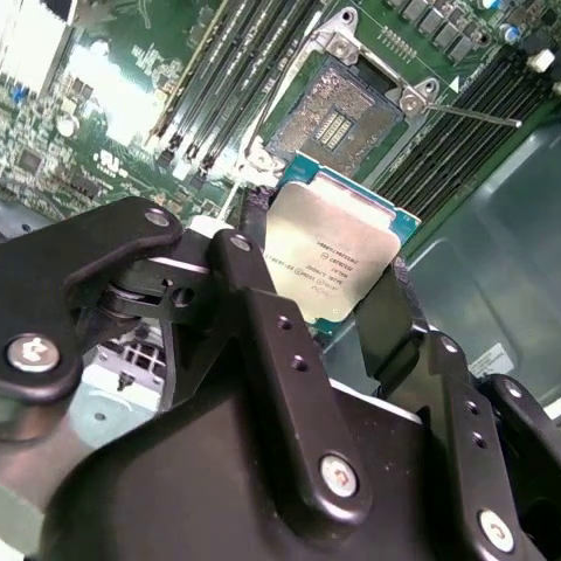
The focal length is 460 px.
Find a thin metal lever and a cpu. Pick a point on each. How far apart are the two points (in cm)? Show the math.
Thin metal lever: pixel (475, 115), depth ≈ 24.6 cm
Cpu: pixel (334, 248), depth ≈ 14.5 cm
Offset across the image ≈ 11.6 cm
Depth offset = 24.6 - 14.5 = 10.1 cm
Distance = √(offset across the image² + depth offset²) = √(11.6² + 10.1²) = 15.4 cm
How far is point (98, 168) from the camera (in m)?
0.27
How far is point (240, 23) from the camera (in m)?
0.22
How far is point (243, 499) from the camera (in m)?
0.06
